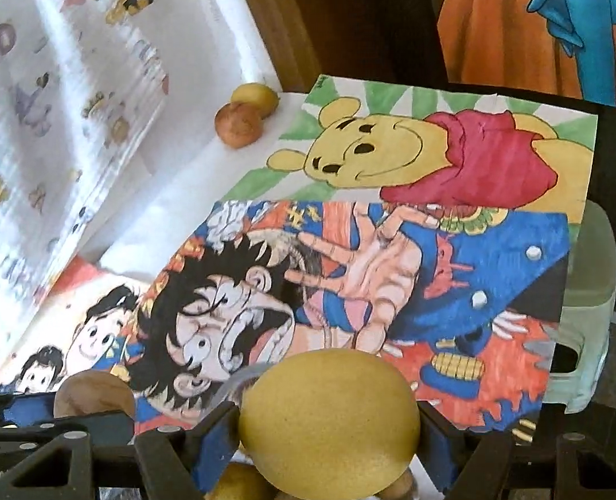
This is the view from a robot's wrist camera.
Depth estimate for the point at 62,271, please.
44.0 centimeters
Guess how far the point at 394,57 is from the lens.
71.7 centimeters
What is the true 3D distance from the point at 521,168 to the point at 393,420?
34.6 centimeters
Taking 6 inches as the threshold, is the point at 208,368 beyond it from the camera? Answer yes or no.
yes
